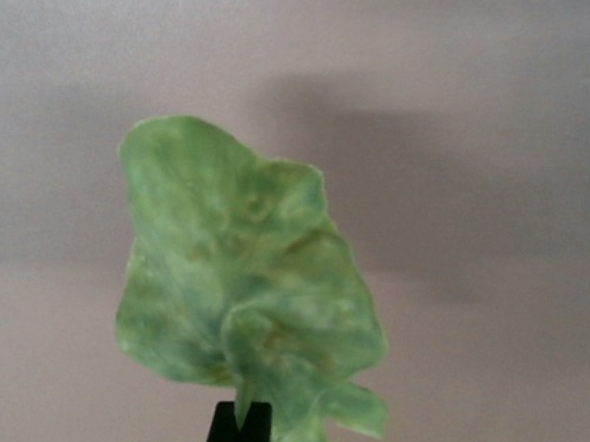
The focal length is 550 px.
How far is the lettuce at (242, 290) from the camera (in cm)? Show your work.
Real span ≈ 7.2 cm
Edges: (125, 290), (367, 290)
Span in pixels = 367 - 125 = 242 px
Depth = focal length · real span / span in pixels = 550 · 7.2 / 242 = 16.4 cm
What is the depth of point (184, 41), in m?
0.239
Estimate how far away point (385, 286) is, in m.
0.288
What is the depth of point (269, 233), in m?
0.152
